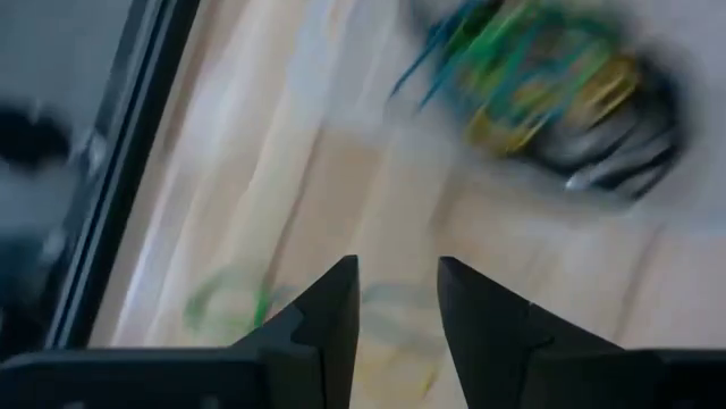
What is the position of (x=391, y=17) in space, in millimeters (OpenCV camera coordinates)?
(17, -128, 246)

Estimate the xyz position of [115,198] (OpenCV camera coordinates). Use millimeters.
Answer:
(-197, -8, 286)

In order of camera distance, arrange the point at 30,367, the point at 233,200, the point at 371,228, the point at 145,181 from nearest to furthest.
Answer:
the point at 30,367
the point at 371,228
the point at 233,200
the point at 145,181

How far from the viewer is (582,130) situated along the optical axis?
19.1 centimetres

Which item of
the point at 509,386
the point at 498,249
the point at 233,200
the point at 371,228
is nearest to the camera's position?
the point at 509,386

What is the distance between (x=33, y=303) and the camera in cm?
31.7

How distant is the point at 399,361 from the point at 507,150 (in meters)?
0.148

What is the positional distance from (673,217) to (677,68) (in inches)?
3.25

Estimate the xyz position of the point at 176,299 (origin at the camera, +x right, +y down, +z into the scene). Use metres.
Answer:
(-0.148, 0.071, 0.285)

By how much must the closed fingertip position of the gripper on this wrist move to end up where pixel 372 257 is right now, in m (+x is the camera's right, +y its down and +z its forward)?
(-0.006, 0.014, 0.136)

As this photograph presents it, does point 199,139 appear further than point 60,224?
No

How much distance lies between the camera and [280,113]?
26.6 centimetres

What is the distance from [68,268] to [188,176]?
12.9cm

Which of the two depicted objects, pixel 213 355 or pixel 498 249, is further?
pixel 498 249

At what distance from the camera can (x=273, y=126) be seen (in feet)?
0.877

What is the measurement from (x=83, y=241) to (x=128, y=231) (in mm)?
32

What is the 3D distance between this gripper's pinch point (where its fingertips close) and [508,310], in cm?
4.2

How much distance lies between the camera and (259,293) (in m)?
0.266

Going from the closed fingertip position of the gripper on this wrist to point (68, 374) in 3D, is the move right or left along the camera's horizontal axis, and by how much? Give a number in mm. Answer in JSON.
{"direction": "left", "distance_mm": 39}

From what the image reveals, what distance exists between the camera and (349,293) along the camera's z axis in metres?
0.081

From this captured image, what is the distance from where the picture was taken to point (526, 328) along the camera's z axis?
0.064m

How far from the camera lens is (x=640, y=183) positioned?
0.672 feet

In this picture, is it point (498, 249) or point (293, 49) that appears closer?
point (498, 249)

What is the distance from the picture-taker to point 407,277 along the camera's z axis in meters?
0.238

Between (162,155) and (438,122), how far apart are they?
8.55 inches

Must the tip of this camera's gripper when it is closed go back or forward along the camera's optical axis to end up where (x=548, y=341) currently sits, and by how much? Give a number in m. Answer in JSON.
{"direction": "back", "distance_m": 0.050}

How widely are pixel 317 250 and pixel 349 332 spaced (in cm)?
17.6
